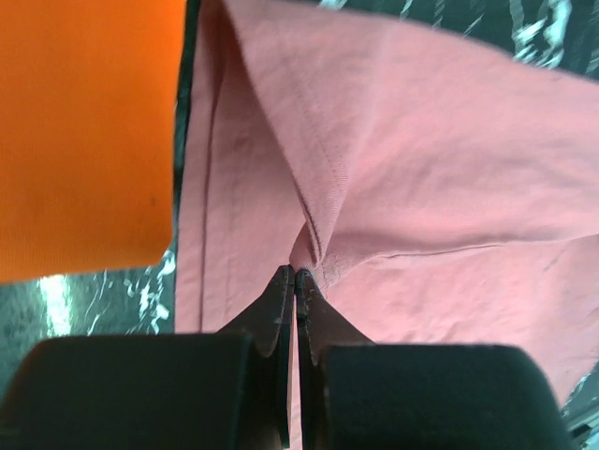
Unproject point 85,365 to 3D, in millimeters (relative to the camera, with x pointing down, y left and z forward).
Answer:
(12, 19, 32)

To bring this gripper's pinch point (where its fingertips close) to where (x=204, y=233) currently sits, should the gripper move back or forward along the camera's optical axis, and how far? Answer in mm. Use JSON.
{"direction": "forward", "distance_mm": 46}

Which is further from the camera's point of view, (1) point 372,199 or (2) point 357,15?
(1) point 372,199

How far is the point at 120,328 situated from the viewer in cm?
19.3

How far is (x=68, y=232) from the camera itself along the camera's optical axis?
0.317 ft

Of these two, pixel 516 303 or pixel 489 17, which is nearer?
pixel 489 17

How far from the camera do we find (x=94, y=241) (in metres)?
0.100

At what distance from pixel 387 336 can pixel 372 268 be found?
0.222 ft

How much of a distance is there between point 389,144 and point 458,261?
13.5 cm

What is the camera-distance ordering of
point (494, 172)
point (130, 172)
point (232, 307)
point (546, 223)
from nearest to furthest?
point (130, 172), point (232, 307), point (494, 172), point (546, 223)

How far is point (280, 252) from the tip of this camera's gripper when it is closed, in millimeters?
73

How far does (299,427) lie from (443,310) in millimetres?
282

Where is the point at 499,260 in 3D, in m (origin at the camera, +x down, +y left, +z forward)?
(0.029, -0.182, 0.333)

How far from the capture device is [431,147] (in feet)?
0.802

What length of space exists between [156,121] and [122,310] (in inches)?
5.11

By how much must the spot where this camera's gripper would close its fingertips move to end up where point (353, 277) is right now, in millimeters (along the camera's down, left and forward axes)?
(15, -39, 108)

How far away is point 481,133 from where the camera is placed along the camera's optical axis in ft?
0.850

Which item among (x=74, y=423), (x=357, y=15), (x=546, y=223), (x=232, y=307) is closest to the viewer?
(x=74, y=423)

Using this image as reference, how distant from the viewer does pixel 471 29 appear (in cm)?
22.7

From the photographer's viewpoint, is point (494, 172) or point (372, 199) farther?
point (494, 172)

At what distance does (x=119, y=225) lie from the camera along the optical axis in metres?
0.102

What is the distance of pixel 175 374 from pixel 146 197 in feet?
0.266

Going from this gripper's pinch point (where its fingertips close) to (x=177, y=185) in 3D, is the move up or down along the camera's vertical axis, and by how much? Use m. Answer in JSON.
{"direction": "up", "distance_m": 0.041}

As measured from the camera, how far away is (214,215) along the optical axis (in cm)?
19.3

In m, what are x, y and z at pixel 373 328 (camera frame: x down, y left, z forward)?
(0.078, -0.057, 0.284)

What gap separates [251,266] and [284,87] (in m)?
0.102

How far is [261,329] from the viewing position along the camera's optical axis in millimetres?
82
